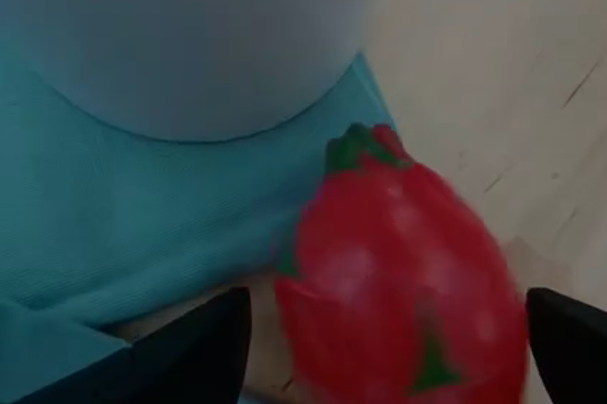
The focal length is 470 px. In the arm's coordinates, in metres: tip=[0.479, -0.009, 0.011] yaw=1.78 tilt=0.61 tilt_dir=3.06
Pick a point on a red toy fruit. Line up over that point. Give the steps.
Red toy fruit: at (404, 329)
Going straight down, the gripper lands at: (391, 315)
Offset right in the picture ≈ -0.006 m, ignoring height (the point only appears right of the landing spot because of the viewpoint)
Offset up in the picture ≈ -0.004 m
Picture right, in the arm's axes = (cos(yaw), sin(yaw)) = (cos(1.78), sin(1.78)) = (-0.208, 0.978)
Picture up, in the arm's axes = (-sin(yaw), cos(yaw)) = (-0.978, -0.208)
Move = offset right × picture right + offset up × picture up = -0.006 × (-0.208, 0.978) + (-0.004) × (-0.978, -0.208) = (0.005, -0.005) m
New position = tip + move = (0.479, -0.009) + (0.005, -0.005) = (0.484, -0.014) m
Length of the move = √(0.005² + (-0.005)²) = 0.007 m
Lined up before moving (within 0.02 m)? 0.007 < 0.02, so yes
